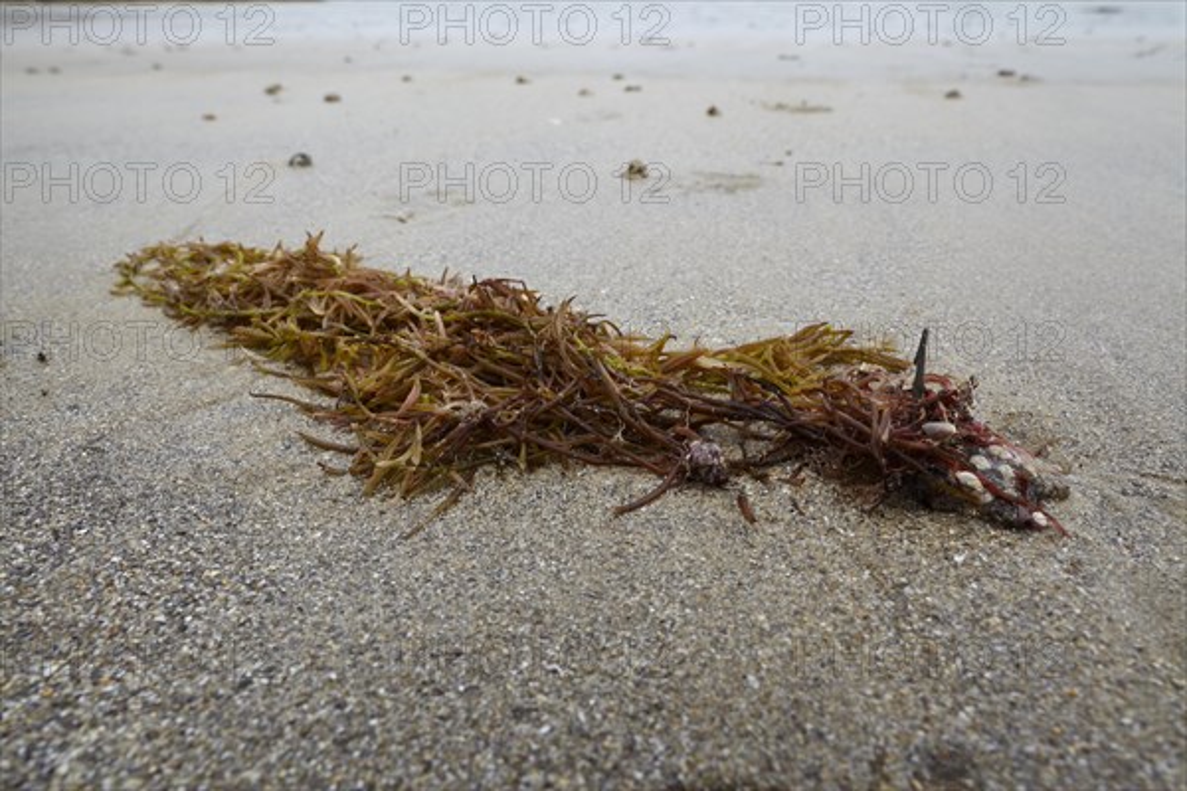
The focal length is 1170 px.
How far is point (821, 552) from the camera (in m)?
0.364
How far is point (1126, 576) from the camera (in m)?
0.351
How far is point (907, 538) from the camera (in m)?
0.366
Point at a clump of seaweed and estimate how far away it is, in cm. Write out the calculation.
Location: (576, 386)
Edge pixels: (125, 291), (1059, 489)
Span in pixels = sqrt((1059 - 125)**2 + (489 - 291)**2) = 955 px
True span ~ 35.0 cm
Depth = focal length * true span / span in pixels = 1170 * 35.0 / 955 = 42.9 cm
